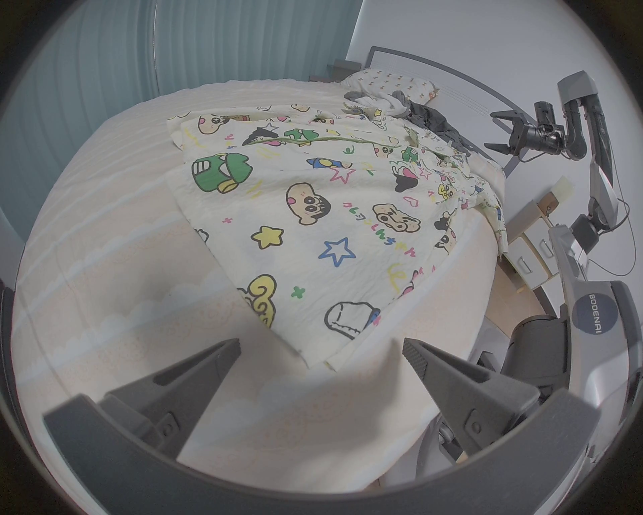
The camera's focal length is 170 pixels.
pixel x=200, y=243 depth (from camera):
0.101 m
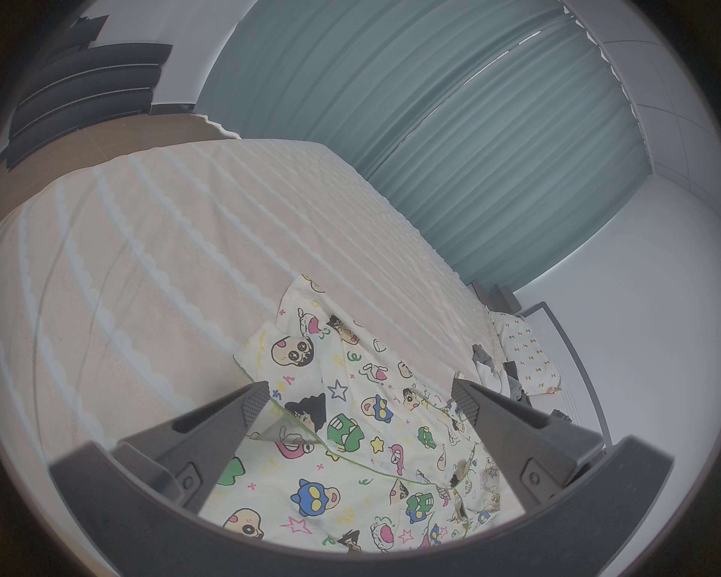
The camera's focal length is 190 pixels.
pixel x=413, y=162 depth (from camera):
1.129 m
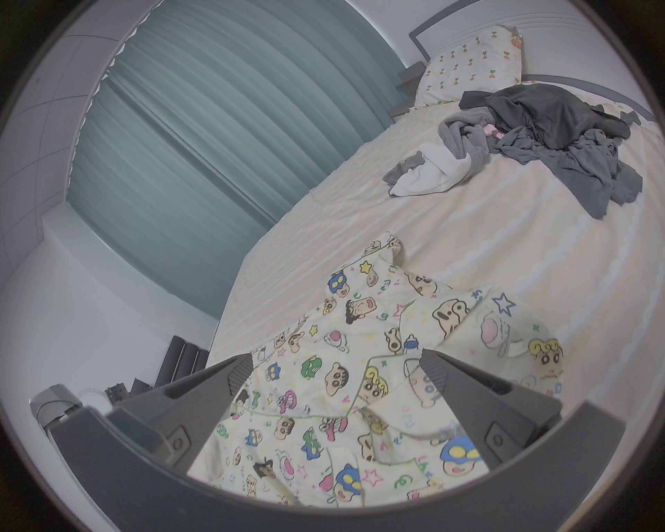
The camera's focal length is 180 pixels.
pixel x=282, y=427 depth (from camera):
0.234 m
